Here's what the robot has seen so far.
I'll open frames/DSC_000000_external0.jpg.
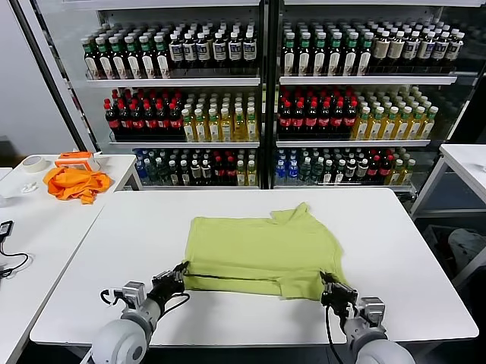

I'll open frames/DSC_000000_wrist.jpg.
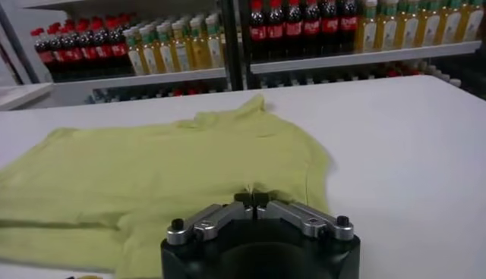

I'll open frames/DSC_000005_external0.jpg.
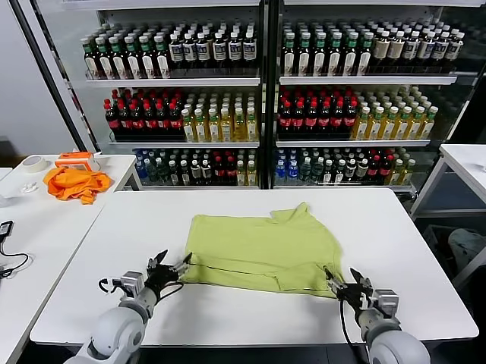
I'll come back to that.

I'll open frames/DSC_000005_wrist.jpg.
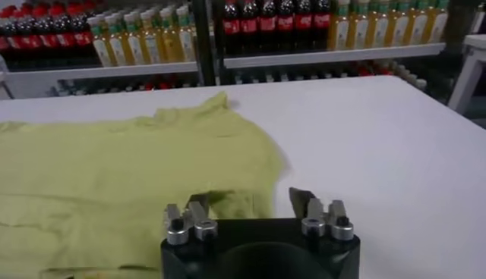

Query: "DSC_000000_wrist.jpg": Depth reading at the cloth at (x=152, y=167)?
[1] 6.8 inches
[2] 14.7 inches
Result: 2
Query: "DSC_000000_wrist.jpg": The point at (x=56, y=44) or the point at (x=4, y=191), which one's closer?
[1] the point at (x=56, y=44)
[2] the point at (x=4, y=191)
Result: 2
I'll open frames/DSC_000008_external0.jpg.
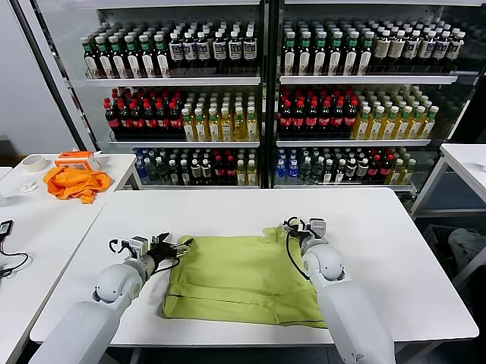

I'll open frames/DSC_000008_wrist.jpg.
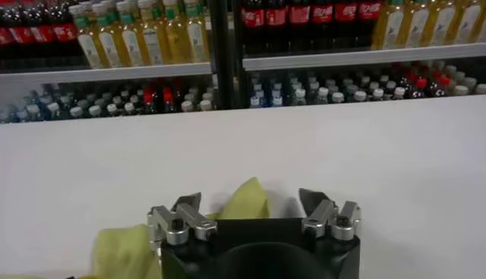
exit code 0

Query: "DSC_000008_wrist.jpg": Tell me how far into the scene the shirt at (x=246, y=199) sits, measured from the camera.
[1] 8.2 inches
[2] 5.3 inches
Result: 1
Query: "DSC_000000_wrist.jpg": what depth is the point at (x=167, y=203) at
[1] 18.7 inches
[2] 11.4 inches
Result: 2
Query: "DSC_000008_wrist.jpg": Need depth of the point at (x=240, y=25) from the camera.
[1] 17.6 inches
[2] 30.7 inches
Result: 2
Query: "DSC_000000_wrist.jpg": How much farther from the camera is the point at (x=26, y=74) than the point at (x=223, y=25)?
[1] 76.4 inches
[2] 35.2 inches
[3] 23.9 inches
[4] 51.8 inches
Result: 2
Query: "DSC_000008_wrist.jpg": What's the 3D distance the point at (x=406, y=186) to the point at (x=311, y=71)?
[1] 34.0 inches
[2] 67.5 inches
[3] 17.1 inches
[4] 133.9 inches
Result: 1
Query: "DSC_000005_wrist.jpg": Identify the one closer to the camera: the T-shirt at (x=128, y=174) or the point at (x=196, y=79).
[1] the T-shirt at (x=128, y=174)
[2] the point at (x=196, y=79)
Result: 1
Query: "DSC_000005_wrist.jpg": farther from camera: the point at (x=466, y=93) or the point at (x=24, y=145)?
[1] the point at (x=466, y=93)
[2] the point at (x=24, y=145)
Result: 1
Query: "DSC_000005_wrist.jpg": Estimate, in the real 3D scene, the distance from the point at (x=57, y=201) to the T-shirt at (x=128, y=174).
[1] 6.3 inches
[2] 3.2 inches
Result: 2
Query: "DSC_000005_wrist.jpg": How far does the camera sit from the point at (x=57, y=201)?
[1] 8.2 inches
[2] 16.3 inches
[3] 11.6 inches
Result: 3
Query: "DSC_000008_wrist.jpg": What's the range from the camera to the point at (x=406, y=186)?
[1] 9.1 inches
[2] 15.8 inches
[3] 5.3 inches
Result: 1
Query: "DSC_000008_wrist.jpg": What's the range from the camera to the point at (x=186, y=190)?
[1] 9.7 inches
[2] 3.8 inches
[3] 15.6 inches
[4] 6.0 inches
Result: 1
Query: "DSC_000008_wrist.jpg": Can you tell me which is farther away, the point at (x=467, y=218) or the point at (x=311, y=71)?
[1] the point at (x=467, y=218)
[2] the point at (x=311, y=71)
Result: 2
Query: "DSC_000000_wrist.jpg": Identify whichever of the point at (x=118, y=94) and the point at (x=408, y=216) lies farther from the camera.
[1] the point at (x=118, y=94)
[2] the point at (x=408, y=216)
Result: 1
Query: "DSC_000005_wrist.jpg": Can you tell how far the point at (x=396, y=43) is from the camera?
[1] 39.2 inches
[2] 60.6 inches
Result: 1
